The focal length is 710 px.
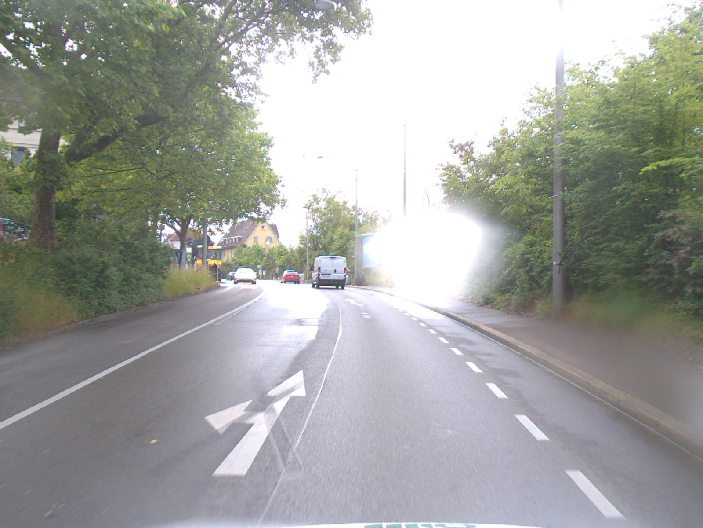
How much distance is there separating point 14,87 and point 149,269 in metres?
13.1

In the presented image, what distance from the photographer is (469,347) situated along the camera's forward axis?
13181mm

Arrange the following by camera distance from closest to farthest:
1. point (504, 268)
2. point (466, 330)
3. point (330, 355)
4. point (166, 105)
point (330, 355), point (466, 330), point (166, 105), point (504, 268)

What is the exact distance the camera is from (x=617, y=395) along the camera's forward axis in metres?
7.96

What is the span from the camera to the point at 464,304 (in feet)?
80.9

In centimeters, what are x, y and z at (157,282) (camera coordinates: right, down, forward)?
(-668, 62, 2473)

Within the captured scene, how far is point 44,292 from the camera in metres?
17.7

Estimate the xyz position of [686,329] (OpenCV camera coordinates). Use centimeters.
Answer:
(506, 95, 1050)

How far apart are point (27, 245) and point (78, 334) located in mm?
4824

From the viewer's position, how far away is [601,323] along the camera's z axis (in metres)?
14.4

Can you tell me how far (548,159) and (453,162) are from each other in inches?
651

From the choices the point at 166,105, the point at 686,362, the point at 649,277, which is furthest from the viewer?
the point at 166,105

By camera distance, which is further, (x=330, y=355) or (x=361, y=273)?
(x=361, y=273)

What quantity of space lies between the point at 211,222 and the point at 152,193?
911 centimetres

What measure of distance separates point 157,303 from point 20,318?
409 inches

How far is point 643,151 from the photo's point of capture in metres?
13.3

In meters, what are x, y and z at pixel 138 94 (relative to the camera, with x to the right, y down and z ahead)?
(-5.22, -3.96, 17.68)

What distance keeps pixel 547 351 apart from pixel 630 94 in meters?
7.13

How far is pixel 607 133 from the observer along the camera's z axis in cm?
1390

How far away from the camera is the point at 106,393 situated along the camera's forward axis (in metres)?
8.43

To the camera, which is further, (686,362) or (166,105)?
(166,105)

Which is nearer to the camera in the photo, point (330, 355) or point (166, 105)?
point (330, 355)

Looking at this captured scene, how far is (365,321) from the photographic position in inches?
726
